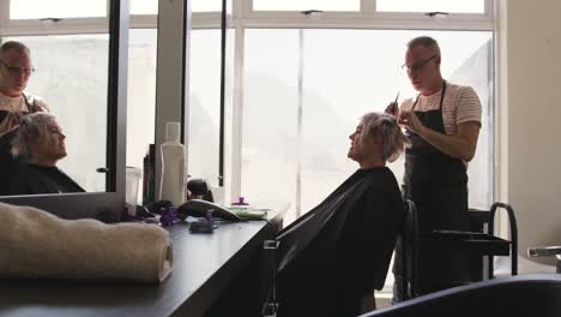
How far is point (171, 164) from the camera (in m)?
1.776
